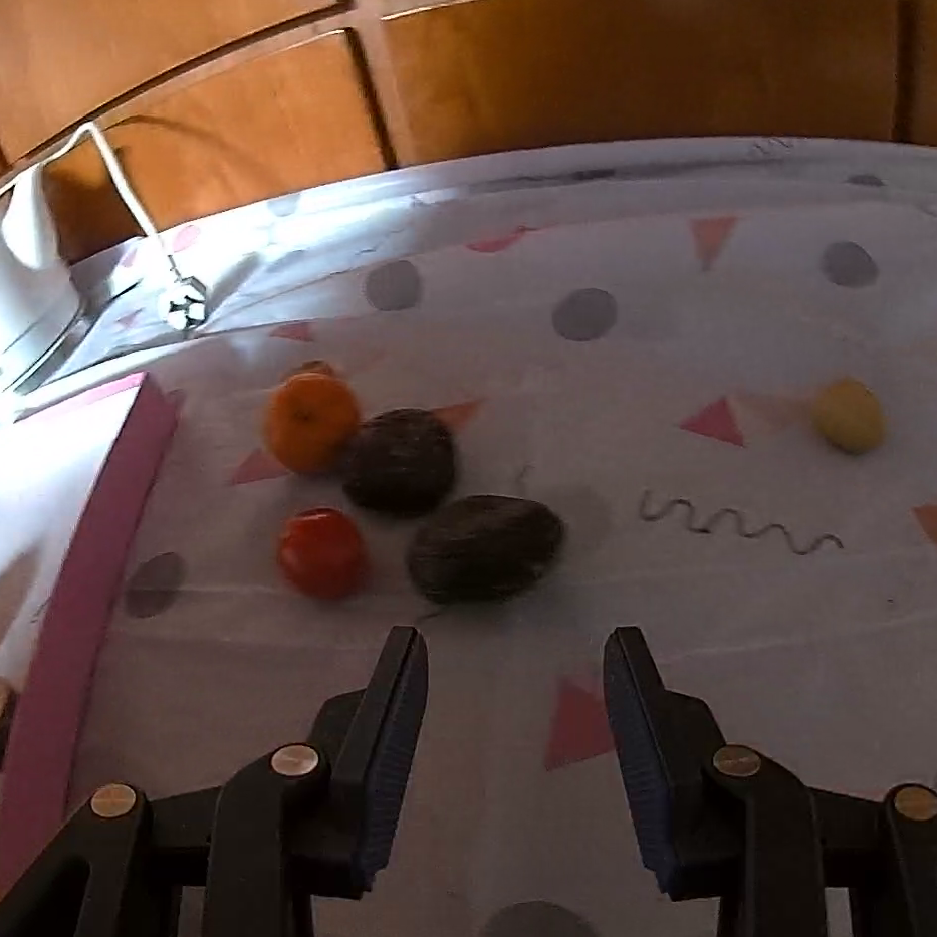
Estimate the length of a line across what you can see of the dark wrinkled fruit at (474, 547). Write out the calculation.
Physical size ≈ 4.4 cm
Endpoints: (408, 552), (561, 542)
Size in pixels = √((561 − 408)² + (552 − 542)²) = 153 px
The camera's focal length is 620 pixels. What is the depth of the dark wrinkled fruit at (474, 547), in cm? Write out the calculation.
Depth = focal length × physical size / size in pixels = 620 × 4.4 / 153 = 17.8 cm
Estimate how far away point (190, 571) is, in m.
0.210
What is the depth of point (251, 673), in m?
0.178
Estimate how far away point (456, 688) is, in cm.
16.8
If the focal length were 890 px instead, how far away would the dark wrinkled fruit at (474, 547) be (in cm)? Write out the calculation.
Depth = focal length × physical size / size in pixels = 890 × 4.4 / 153 = 25.6 cm
